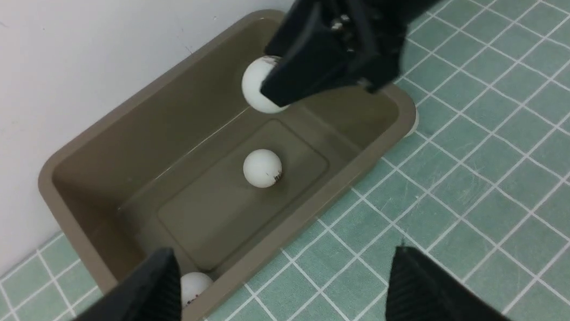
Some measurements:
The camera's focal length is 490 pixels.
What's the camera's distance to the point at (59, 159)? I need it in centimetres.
Somewhere near 44.4 centimeters.
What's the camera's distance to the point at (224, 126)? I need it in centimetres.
Somewhere near 57.0 centimeters.
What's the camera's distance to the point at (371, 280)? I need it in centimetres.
Somewhere near 44.5 centimeters.
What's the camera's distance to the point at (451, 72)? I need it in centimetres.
Somewhere near 57.6 centimeters.
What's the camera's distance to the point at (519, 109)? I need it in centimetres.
Somewhere near 53.4 centimeters.
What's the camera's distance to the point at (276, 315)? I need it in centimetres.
Somewhere near 43.7 centimeters.
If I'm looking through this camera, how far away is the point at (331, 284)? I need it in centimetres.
The depth is 44.7 centimeters.
